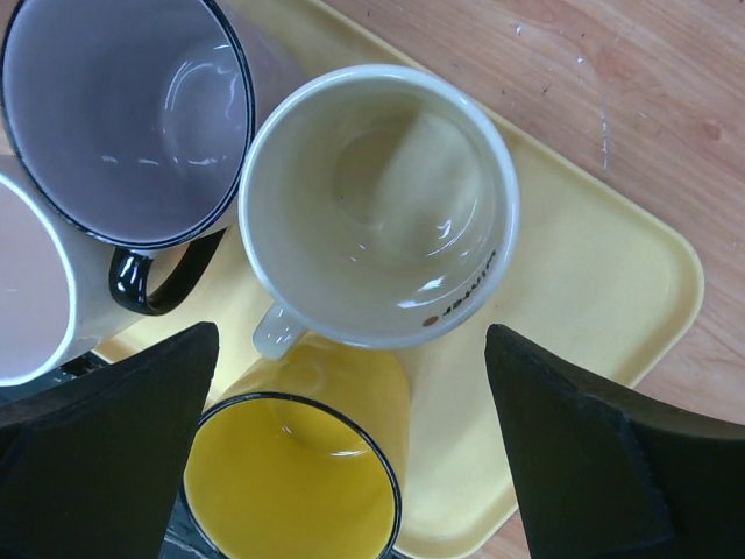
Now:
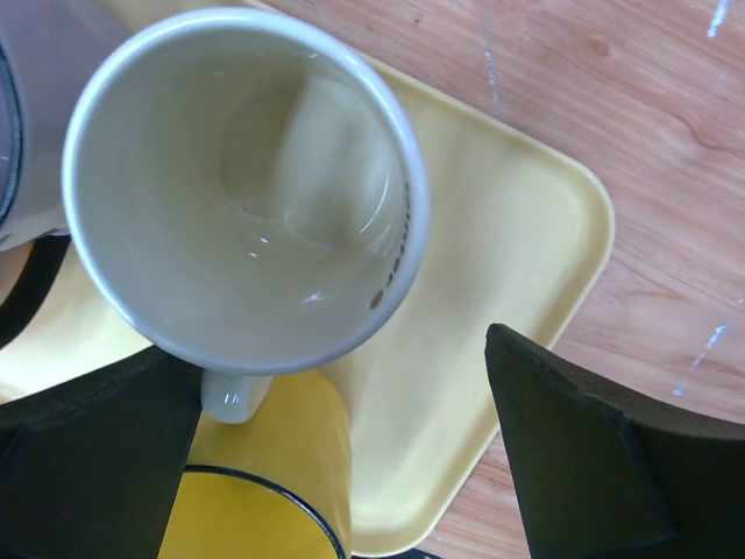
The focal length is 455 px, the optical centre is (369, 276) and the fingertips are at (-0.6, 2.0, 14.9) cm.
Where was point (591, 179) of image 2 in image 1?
[686, 247]
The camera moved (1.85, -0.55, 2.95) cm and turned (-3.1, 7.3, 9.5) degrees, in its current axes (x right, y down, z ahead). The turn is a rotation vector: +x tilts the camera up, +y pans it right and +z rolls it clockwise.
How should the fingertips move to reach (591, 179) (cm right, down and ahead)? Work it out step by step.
Same point in image 1: (686, 247)
Lens distortion: small
Without the rotation = (686, 247) rotated by (3.1, -7.3, -9.5) degrees = (599, 181)
Parallax in x = 599 - 591 = 8 px, too small to triangulate
Estimated depth ≈ 17.8 cm
Right of the camera = (x - centre x) × depth / focal length = (591 - 369) × 17.8 / 455 = 8.7 cm
Down from the camera = (y - centre y) × depth / focal length = (179 - 276) × 17.8 / 455 = -3.8 cm
From the fingertips = (right, down, depth) - fingertips = (8.7, -3.8, 17.8) - (-0.6, 2.0, 14.9) = (9.3, -5.8, 2.9) cm
Is that point where the fingertips would close? no
